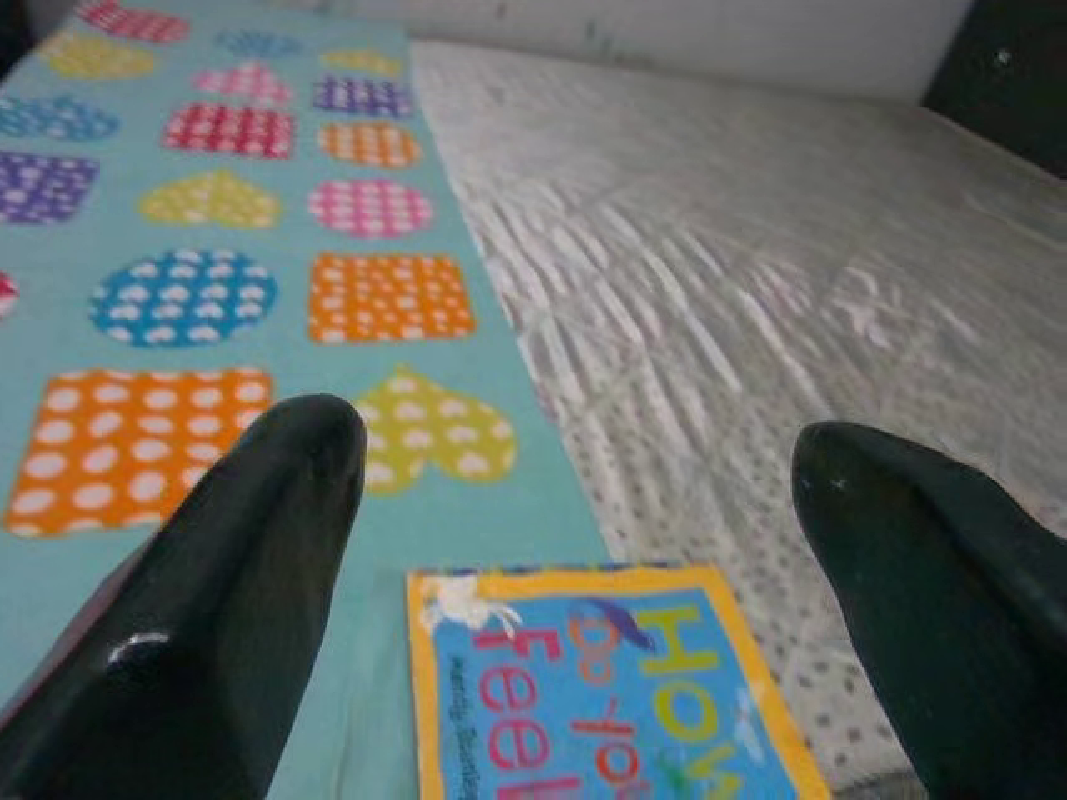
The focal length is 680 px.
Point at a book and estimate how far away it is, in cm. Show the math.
Position in the image: (607, 682)
Edges: (414, 683), (774, 683)
Span in the image = 774 - 414 = 360 px
True span ≈ 18.3 cm
Depth = focal length · true span / span in the image = 680 · 18.3 / 360 = 34.6 cm
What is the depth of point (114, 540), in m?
0.347
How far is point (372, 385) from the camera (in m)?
0.483
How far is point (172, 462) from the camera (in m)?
0.395
